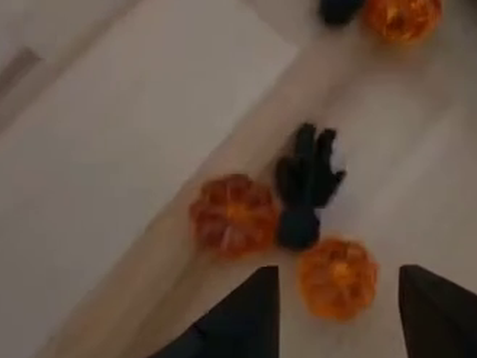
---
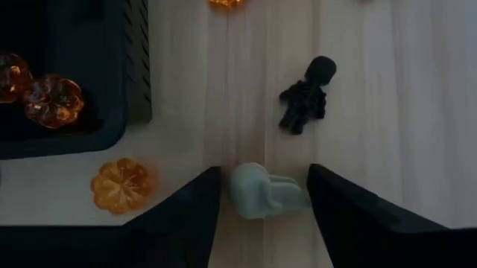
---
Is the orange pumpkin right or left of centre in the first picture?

Right.

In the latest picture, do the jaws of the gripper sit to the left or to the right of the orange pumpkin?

Right.

